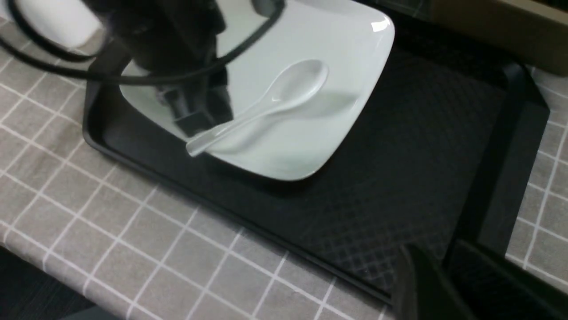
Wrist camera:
Question: How far apart, point to point, are pixel [437, 62] and the tray at [399, 178]? Reply in plain English.
Answer: Taking depth into account, pixel [437, 62] and the tray at [399, 178] are 0.151 meters apart.

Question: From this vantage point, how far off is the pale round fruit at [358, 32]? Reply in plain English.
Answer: No pale round fruit in view, so I can't say.

